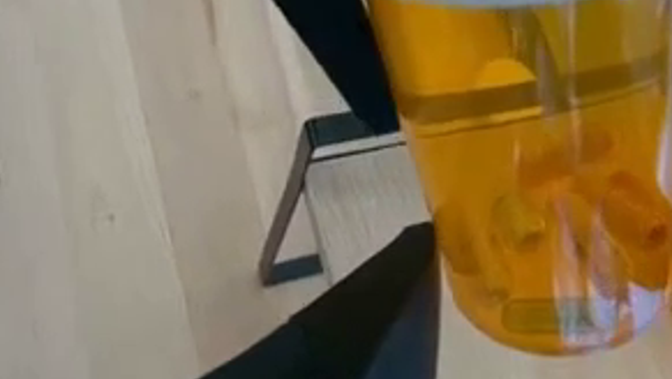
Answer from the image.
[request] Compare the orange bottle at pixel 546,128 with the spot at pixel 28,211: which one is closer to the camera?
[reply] The orange bottle at pixel 546,128.
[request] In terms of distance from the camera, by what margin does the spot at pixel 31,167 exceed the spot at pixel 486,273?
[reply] 0.326 m.
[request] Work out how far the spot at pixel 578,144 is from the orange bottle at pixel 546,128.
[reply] 0.004 m.
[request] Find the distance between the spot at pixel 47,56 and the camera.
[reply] 0.447 m.
